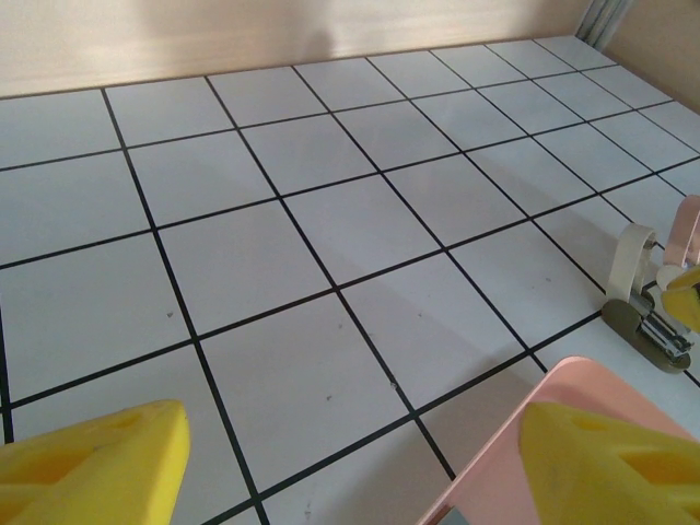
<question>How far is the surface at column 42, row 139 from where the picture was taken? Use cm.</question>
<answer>35.8 centimeters</answer>
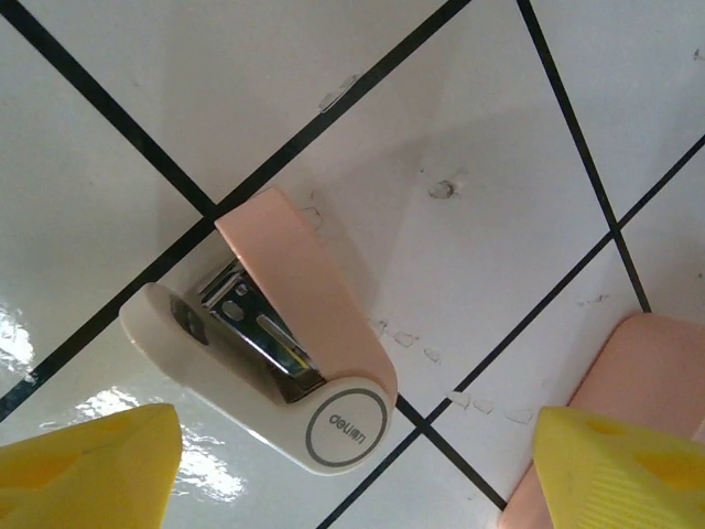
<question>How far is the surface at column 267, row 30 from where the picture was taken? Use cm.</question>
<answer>9.6 centimeters</answer>
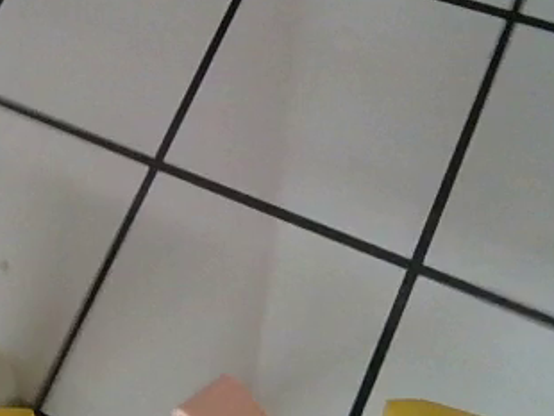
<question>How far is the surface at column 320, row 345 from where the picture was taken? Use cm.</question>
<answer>24.1 centimeters</answer>
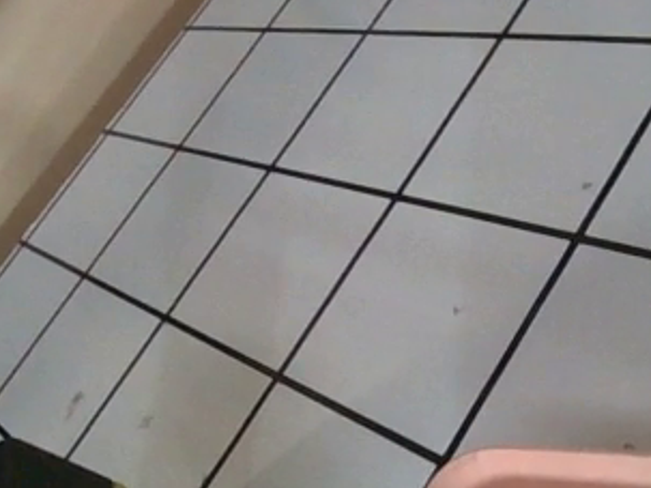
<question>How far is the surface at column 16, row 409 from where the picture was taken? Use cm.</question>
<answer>48.1 centimeters</answer>
